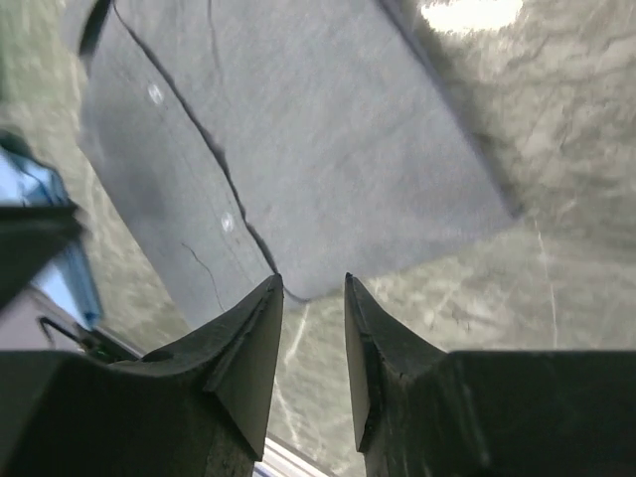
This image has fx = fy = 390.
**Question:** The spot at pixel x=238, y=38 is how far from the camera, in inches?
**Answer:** 8.0 in.

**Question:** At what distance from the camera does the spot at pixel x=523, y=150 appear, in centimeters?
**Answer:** 16.0 cm.

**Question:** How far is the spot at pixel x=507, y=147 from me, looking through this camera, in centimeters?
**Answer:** 16.3 cm.

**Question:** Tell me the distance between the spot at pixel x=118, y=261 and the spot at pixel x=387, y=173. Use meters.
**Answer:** 0.367 m.

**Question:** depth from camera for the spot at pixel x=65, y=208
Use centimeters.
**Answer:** 29.4 cm.

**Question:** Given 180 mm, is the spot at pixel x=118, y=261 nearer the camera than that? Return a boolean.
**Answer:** False

